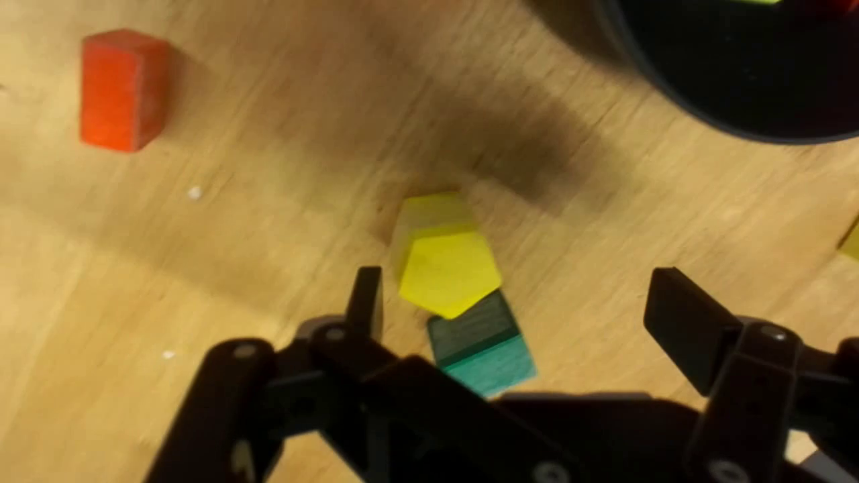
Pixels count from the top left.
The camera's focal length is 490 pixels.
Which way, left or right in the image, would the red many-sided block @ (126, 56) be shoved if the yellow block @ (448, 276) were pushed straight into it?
Left
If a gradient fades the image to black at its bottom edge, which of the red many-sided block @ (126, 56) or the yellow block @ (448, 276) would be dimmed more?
The yellow block
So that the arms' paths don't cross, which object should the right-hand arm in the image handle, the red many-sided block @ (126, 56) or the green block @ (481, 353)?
The green block
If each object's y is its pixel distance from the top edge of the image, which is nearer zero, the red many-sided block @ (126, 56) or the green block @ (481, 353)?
The red many-sided block
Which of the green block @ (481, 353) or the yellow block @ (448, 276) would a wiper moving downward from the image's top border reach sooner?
The yellow block
